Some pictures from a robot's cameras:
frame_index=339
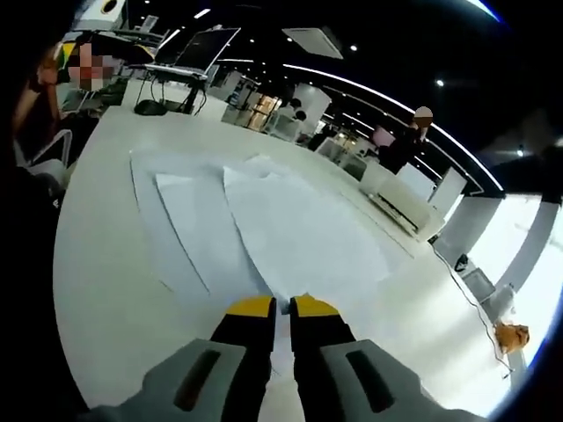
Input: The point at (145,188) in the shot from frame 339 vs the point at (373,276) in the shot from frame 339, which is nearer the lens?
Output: The point at (145,188) in the shot from frame 339 is the nearer one.
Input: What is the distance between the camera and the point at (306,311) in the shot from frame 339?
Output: Roughly 8.6 cm.
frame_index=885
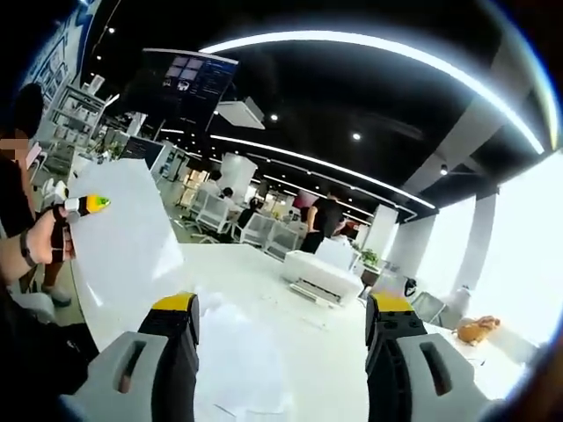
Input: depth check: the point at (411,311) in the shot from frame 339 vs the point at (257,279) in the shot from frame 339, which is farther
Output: The point at (411,311) in the shot from frame 339 lies farther out.
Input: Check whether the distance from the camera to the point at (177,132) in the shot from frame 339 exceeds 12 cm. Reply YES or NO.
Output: YES
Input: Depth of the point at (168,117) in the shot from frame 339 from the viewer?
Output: 36.7 cm, roughly.
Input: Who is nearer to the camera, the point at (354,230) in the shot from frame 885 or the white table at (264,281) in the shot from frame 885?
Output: the white table at (264,281) in the shot from frame 885
